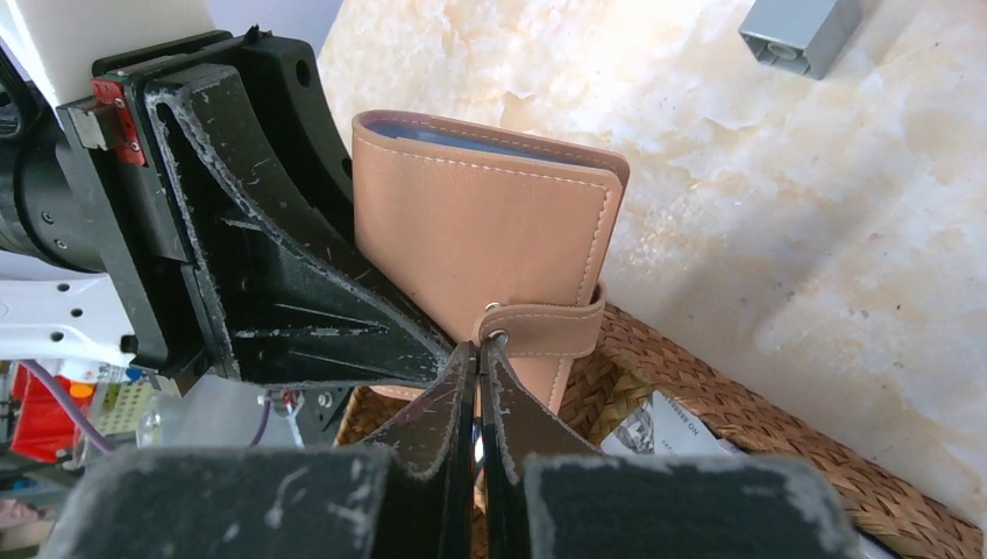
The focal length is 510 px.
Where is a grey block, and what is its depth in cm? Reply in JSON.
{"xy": [796, 32], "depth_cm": 20.3}
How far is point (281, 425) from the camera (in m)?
0.518
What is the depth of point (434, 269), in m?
0.146
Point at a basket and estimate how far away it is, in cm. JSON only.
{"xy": [636, 366], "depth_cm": 18.7}
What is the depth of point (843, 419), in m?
0.204
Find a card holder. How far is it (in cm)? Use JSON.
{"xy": [488, 203], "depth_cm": 13.0}
